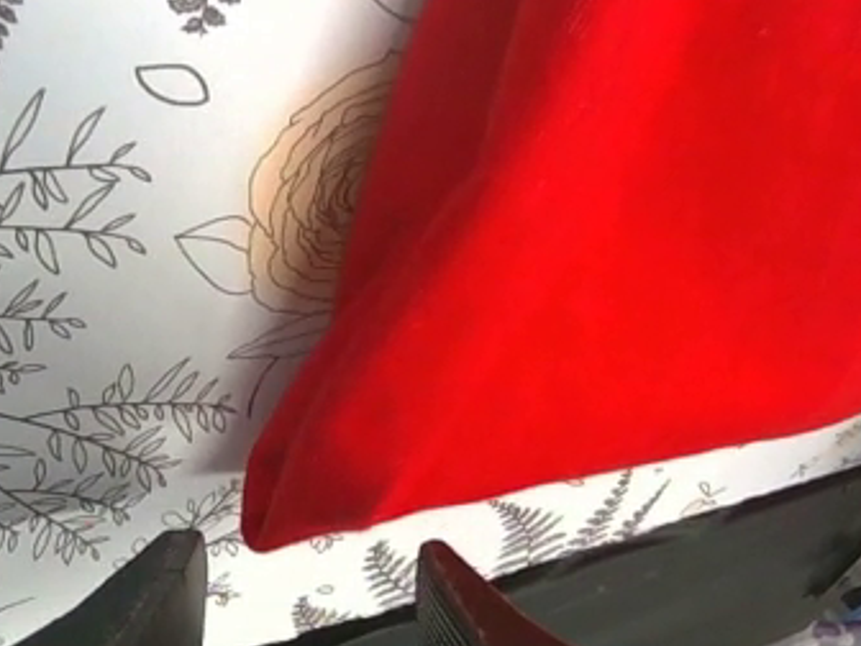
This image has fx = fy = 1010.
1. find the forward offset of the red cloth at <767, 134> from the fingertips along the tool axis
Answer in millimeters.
roughly 40 millimeters
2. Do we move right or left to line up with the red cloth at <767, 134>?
right
